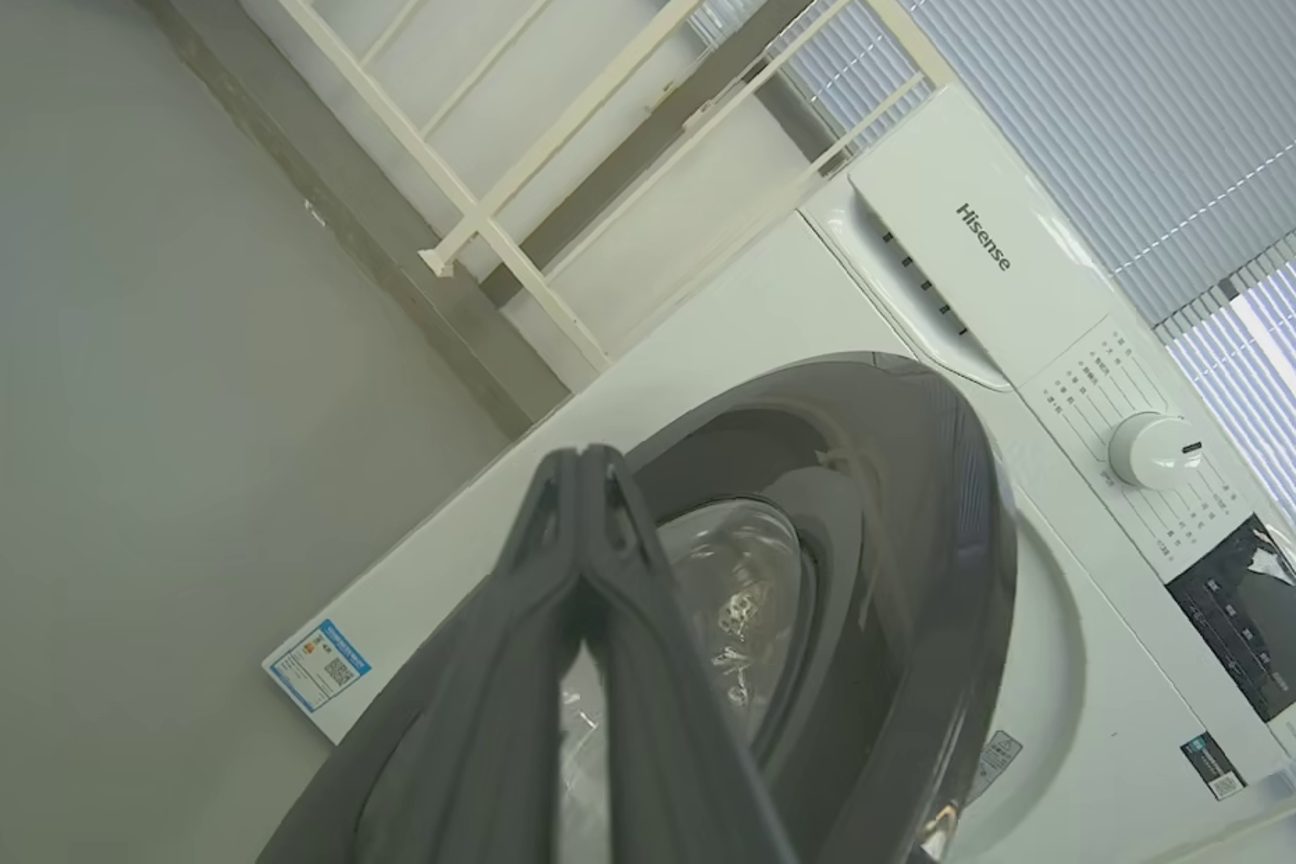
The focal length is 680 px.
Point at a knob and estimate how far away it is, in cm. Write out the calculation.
Location: (1154, 448)
Edges: (1109, 444), (1201, 459)
Size in the image = sqrt((1201 - 1109)**2 + (459 - 444)**2) = 93 px
Physical size ~ 6.3 cm
Distance from the camera = focal length * physical size / size in the image = 680 * 6.3 / 93 = 46.1 cm
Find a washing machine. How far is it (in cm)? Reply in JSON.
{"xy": [1192, 667], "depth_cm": 47.8}
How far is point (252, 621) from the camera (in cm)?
69.1
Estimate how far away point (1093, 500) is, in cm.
46.3
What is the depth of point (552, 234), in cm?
125.4
